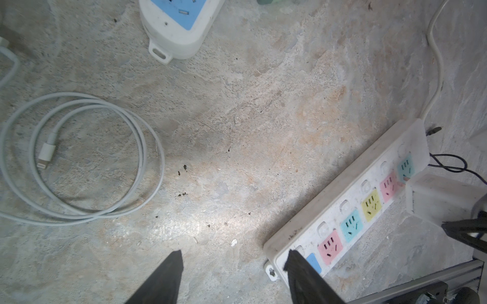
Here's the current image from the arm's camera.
the blue power strip at column 183, row 11 separation from fingertips (m): 0.169
